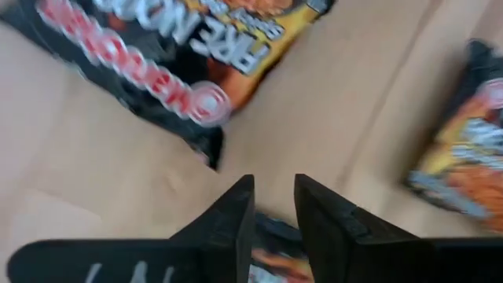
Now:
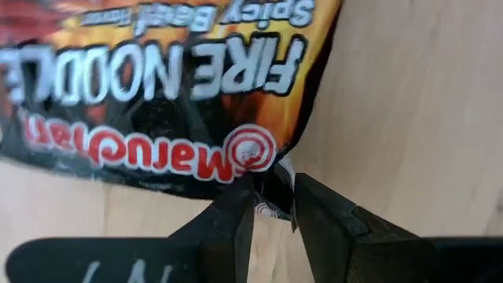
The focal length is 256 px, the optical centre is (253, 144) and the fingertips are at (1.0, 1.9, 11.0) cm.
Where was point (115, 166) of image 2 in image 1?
[108, 67]
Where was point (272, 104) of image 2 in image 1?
[236, 78]
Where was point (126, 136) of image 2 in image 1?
[129, 49]
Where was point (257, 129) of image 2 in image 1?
[220, 91]
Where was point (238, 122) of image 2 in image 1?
[210, 78]
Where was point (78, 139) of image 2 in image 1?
[89, 31]
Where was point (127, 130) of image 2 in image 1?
[131, 44]
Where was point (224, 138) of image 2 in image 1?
[195, 83]
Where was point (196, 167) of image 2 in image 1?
[166, 95]
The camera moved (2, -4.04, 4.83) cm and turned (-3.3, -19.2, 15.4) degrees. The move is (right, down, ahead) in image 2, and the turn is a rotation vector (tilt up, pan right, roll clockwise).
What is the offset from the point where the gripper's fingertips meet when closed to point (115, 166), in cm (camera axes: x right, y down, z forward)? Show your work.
Match in image 1: (108, 67)
Lens distortion: small
Without the rotation = (108, 67) rotated by (3.3, 19.2, -15.4) degrees = (190, 88)
Parallax in y = 88 - 166 = -78 px
Pixels from centre = 88 - 144 = -56 px
Depth = (focal length · move down - pixels from centre · move ahead) / parallax = (256 · (-4.04) - (-56) · 4.83) / (-78) = (-1034.24 - (-270.48)) / (-78) = -763.76 / (-78) = 9.8 cm
Right of the camera = (x - centre x) · depth / focal length = (115 - 253) · 9.8 / 256 = -5.3 cm
Down from the camera = (y - centre y) · depth / focal length = (166 - 144) · 9.8 / 256 = 0.8 cm
From the fingertips = (right, down, depth) - fingertips = (-5.3, 0.8, 9.8) - (1.0, 1.9, 11.0) = (-6.3, -1.1, -1.2) cm
Between the fingers? no
